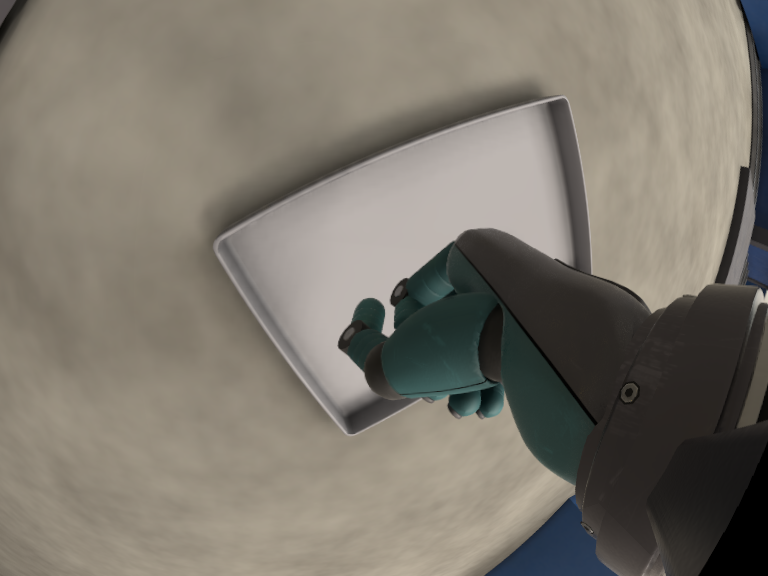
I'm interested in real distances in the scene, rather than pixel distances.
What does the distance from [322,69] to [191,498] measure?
53.3cm

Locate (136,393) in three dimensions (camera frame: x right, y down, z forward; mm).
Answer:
(-259, 110, 250)

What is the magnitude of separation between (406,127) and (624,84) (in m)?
0.379

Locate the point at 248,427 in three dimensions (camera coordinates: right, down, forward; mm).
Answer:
(-150, 155, 308)

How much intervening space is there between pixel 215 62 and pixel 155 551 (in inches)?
30.24

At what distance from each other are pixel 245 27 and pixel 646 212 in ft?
2.044

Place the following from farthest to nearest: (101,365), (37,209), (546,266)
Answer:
1. (101,365)
2. (37,209)
3. (546,266)

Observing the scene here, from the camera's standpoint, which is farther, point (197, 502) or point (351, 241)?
point (197, 502)

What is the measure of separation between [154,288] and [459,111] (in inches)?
12.48

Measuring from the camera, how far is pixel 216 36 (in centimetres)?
17.1

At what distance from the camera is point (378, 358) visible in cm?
11.0

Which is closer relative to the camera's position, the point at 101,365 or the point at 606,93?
the point at 101,365

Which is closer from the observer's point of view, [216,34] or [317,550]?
[216,34]

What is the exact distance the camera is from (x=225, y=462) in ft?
1.037

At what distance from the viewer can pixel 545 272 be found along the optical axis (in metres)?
0.075

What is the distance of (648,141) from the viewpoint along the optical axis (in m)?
0.362

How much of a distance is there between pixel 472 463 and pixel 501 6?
0.653m

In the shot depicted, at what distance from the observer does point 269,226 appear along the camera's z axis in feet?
0.792

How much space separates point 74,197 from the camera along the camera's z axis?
0.172 metres

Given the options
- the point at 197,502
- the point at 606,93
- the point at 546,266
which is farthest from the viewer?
the point at 197,502

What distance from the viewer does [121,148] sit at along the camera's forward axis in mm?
177

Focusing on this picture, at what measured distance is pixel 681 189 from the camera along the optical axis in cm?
44.8

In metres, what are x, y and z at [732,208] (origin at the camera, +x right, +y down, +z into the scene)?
(1.365, -0.311, 0.674)
